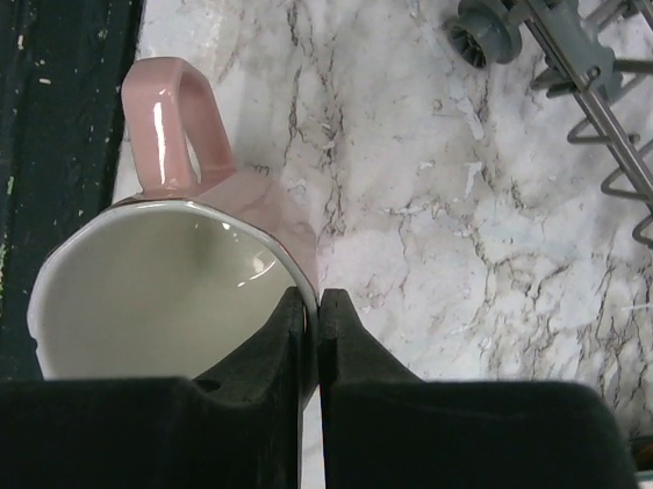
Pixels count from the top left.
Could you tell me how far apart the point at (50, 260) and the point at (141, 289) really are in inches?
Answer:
around 1.5 inches
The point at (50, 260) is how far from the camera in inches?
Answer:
around 4.8 inches
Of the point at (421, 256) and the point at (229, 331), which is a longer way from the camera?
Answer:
the point at (421, 256)
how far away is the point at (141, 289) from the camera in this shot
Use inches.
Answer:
around 6.2 inches
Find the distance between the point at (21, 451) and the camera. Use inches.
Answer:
around 1.2 inches
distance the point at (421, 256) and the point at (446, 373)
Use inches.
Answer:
around 2.9 inches
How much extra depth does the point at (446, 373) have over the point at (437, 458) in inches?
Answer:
around 9.2 inches
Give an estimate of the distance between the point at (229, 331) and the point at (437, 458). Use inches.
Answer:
around 6.0 inches
